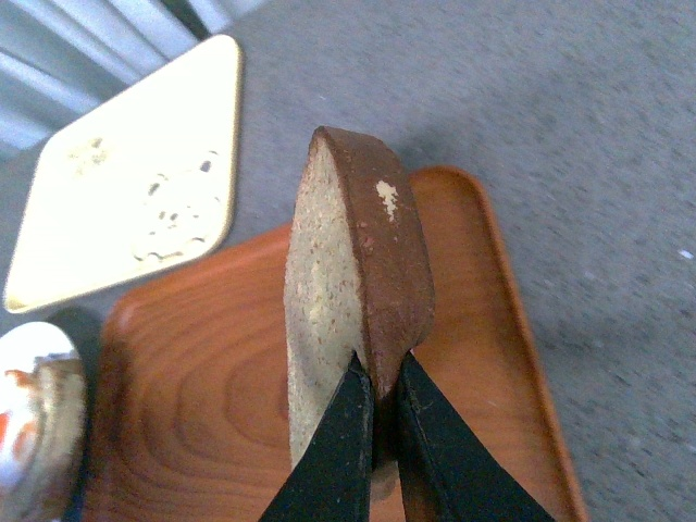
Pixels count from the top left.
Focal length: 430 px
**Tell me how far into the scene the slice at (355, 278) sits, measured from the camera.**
9.0 cm

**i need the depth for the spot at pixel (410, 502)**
8.2 cm

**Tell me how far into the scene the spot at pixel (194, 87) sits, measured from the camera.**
41.1 cm

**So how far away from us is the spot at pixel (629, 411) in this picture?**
17.3 cm

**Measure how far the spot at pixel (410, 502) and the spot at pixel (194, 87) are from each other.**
42.4 cm

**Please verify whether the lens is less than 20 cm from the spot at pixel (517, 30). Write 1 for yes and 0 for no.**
0

